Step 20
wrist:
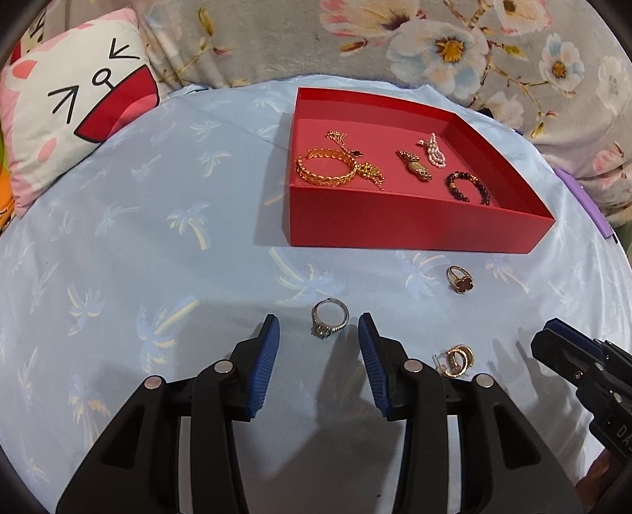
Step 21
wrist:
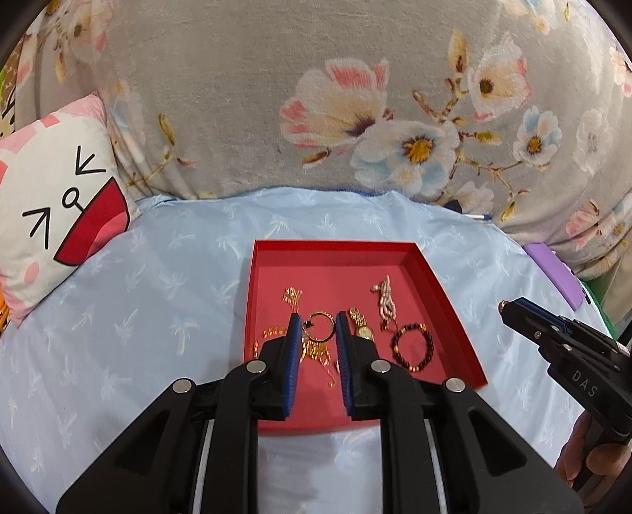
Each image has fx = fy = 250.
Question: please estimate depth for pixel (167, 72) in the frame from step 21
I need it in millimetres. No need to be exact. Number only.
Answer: 268

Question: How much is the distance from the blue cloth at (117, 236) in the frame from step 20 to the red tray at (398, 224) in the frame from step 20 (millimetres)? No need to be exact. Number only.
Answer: 217

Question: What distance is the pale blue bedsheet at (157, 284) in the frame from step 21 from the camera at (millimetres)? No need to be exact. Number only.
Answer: 298

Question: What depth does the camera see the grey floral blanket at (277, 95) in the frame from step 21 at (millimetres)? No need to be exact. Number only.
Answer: 334

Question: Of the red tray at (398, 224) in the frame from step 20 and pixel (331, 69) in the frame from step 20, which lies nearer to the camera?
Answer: red tray at (398, 224) in the frame from step 20

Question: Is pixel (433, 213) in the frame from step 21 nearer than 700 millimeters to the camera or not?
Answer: yes

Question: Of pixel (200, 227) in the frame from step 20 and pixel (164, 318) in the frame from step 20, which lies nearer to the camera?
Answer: pixel (164, 318) in the frame from step 20

